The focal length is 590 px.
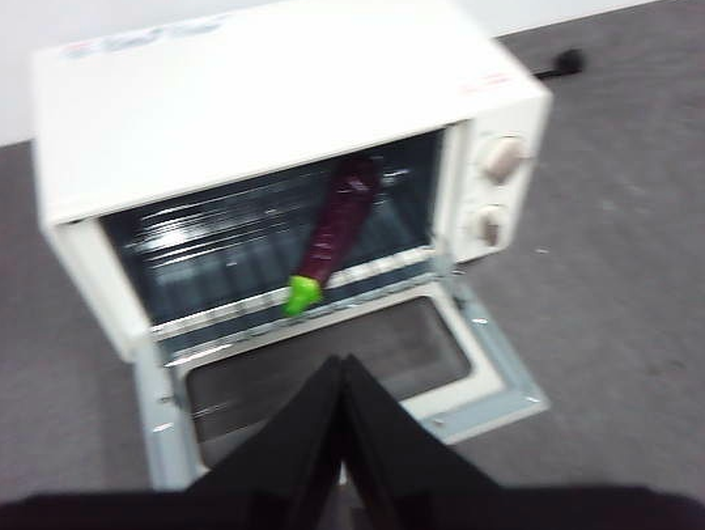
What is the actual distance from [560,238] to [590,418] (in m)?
0.199

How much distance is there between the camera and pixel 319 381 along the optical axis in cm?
11.6

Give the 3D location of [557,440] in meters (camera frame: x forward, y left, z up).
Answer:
(0.485, -0.165, -0.141)

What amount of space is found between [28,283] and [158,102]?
0.279 metres

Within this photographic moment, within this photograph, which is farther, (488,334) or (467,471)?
(488,334)

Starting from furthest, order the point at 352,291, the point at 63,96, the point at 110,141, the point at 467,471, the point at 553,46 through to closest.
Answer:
the point at 553,46
the point at 352,291
the point at 63,96
the point at 110,141
the point at 467,471

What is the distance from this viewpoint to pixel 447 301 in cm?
52.2

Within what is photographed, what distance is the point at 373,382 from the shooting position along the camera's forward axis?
0.113 metres

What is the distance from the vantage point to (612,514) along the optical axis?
5.4 cm

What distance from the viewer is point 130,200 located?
0.371 meters

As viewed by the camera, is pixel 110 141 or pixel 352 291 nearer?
pixel 110 141

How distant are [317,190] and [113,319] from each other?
250mm

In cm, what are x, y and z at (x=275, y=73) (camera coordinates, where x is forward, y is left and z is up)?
(45.5, 5.9, 14.7)

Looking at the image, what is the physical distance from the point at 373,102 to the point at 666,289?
13.81 inches

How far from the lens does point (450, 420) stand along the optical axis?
444mm

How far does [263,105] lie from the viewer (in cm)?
42.9

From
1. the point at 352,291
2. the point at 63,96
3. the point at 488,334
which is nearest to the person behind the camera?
the point at 63,96

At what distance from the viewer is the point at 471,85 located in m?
0.438

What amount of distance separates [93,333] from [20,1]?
0.363 meters

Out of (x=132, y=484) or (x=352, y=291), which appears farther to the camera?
(x=352, y=291)

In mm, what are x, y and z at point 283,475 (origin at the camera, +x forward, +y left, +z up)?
(82, 9, -29)

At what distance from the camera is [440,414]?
0.449 metres

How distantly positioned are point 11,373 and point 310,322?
0.272m
